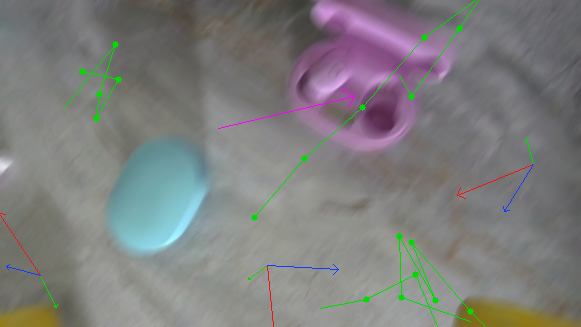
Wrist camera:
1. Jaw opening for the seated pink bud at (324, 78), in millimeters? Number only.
15
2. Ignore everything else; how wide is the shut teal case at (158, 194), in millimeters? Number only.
42
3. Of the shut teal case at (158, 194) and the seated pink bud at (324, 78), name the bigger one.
shut teal case
